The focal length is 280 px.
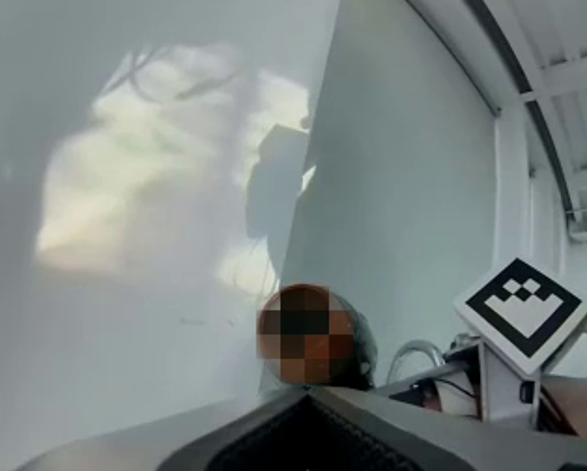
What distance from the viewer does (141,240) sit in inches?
14.35

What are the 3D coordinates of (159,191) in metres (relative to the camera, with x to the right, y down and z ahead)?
(-0.191, -0.065, 0.384)

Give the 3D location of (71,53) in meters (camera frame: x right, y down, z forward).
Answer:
(-0.321, -0.271, 0.315)

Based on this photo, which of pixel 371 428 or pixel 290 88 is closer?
pixel 371 428

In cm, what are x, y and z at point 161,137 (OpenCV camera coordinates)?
(-19.4, -14.7, 38.9)

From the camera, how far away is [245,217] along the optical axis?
45.6 cm

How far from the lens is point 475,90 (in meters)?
1.657

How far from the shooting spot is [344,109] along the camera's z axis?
831 mm

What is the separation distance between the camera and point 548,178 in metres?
2.294

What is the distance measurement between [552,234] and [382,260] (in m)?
2.496

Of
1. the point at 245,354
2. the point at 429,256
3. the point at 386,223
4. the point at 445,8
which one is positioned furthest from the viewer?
the point at 445,8

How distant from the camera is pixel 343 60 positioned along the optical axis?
85.3 centimetres

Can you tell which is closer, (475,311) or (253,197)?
(475,311)

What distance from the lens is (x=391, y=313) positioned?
88.9 cm

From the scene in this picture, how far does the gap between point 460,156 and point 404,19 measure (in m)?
0.746

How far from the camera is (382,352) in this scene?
85.2cm

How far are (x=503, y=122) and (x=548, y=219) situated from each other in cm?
115.4

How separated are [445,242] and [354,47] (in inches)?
33.88

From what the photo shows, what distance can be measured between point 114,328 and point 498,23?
91.89 inches

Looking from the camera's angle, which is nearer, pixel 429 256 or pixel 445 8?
pixel 429 256

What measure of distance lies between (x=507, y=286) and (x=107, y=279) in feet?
1.396

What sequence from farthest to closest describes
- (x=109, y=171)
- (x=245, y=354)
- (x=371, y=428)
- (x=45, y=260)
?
(x=245, y=354) > (x=109, y=171) > (x=45, y=260) > (x=371, y=428)

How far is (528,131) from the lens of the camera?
6.612 ft
